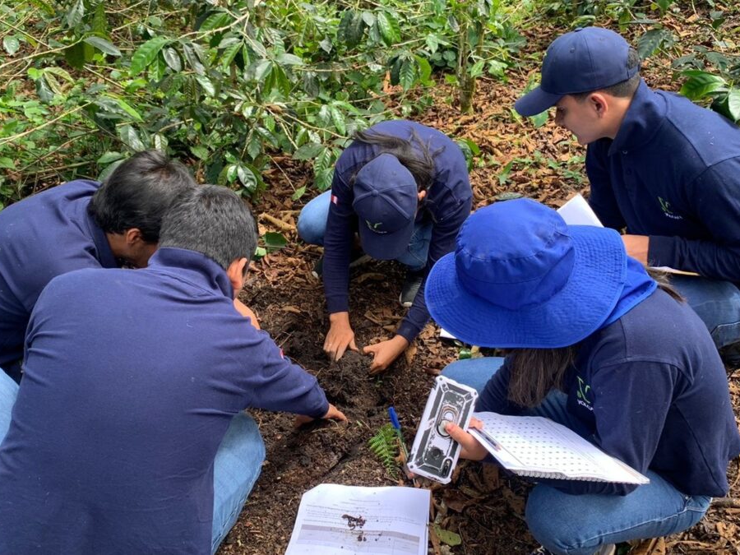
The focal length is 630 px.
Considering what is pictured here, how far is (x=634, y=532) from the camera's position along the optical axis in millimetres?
1942

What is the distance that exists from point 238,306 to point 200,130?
4.95 ft

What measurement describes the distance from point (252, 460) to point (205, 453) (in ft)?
1.71

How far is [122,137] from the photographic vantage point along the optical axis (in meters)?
3.15

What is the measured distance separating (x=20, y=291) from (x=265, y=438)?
3.64 ft

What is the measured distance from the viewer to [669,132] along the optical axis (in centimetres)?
236

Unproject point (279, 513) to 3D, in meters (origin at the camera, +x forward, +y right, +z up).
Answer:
(2.33, -0.34, -0.89)

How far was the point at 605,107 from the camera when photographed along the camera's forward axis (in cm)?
237

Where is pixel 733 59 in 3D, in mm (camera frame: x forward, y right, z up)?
(3125, 1753, 1055)

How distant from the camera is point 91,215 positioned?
2.20 meters

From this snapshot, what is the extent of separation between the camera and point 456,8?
401 cm

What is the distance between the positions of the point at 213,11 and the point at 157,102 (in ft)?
3.34

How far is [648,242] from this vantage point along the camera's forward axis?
256 centimetres

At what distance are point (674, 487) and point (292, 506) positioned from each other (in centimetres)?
131

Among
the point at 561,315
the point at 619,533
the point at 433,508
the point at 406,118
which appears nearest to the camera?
the point at 561,315

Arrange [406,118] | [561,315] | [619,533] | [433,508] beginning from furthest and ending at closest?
1. [406,118]
2. [433,508]
3. [619,533]
4. [561,315]

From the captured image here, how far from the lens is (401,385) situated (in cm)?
284

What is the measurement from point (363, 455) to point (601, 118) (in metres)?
1.61

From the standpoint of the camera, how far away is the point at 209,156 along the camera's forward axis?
3686mm

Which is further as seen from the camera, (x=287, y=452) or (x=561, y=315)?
(x=287, y=452)

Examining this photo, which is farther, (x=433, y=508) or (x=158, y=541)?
(x=433, y=508)

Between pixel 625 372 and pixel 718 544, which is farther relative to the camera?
pixel 718 544

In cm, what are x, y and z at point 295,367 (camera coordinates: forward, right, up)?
(203, -24, -29)
